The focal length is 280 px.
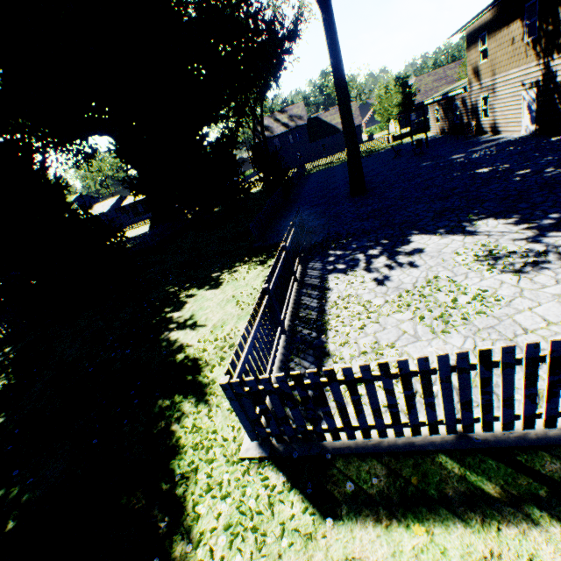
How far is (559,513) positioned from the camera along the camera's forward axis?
2.50 m

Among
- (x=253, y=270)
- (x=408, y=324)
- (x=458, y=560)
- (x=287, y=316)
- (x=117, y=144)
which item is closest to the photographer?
(x=458, y=560)

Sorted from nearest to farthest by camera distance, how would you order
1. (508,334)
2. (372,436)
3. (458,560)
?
1. (458,560)
2. (372,436)
3. (508,334)

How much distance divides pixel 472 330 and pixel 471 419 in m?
1.97

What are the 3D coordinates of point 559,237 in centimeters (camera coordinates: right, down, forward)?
(613, -93, 616)

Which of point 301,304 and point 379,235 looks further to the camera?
point 379,235

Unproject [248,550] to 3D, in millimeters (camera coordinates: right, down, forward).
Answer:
(-342, 2885, 3002)

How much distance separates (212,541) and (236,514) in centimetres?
33

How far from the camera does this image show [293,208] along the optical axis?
19219mm

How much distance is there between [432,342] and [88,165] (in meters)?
37.6

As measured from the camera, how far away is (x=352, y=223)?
38.8ft

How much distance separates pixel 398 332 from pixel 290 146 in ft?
196

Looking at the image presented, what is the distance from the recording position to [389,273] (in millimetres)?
7160

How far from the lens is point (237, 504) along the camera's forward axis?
3.39m

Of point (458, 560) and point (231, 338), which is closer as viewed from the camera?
point (458, 560)

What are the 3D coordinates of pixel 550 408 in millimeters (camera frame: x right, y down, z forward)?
(2798, 1329, 2902)

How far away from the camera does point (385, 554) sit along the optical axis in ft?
8.64

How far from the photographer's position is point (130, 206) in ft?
210

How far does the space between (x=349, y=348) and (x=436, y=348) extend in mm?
2420

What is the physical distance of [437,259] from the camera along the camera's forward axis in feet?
23.0

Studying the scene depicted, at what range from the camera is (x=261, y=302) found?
17.8ft

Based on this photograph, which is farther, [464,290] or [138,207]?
[138,207]

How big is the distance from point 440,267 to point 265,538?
6.19 meters
